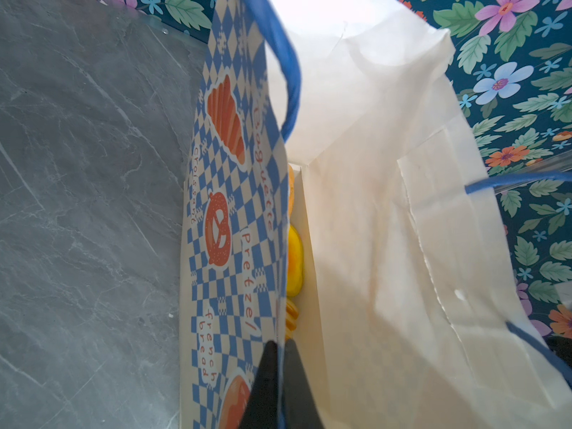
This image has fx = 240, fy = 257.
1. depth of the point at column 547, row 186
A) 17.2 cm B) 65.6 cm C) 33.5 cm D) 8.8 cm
B) 65.6 cm
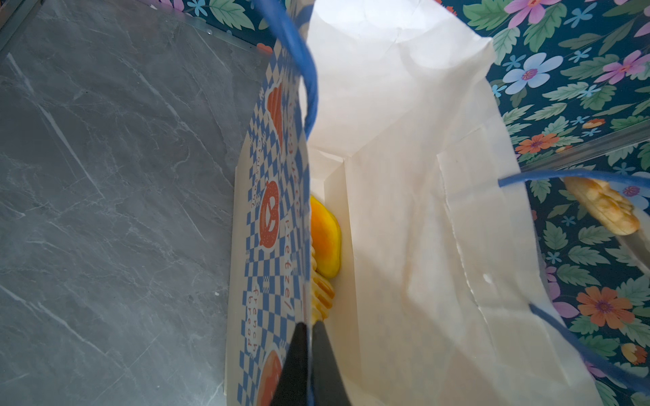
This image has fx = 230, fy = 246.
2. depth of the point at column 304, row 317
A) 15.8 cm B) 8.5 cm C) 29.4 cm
B) 8.5 cm
